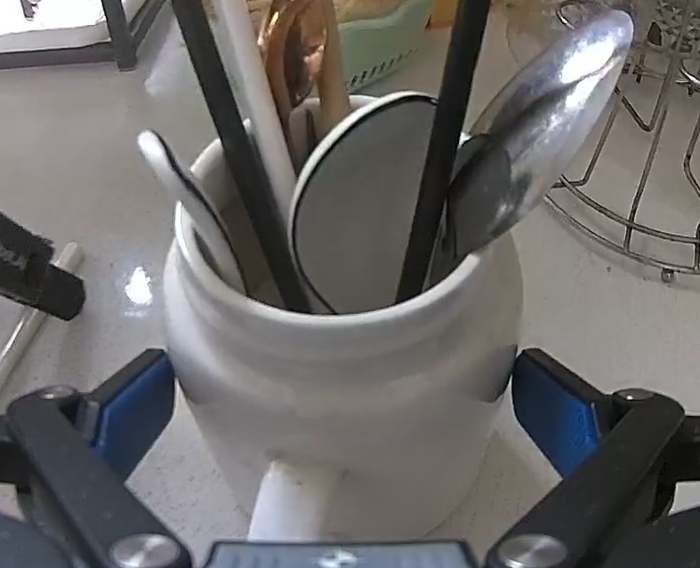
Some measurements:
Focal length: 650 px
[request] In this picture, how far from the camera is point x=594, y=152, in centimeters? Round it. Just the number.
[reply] 33
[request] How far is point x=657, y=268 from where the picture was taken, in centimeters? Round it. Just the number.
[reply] 28
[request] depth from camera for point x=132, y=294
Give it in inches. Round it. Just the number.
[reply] 11
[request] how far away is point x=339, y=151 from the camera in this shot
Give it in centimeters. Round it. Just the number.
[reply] 12
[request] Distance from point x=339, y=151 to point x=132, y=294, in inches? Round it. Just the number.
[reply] 7
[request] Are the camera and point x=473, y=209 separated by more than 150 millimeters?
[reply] Nope.
